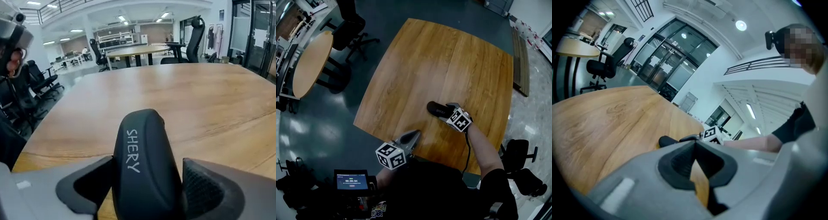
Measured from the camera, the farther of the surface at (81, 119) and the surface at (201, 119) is the surface at (81, 119).
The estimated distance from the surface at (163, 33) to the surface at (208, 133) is 606.7 cm.
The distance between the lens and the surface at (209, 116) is 17.5 cm.
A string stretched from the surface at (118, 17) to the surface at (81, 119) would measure 576.6 cm.
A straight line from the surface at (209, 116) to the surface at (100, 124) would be 21.8 cm long.
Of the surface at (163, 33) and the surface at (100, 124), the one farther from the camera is the surface at (163, 33).
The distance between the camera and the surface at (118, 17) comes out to 385.8 cm.
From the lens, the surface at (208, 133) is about 14.6 cm away.
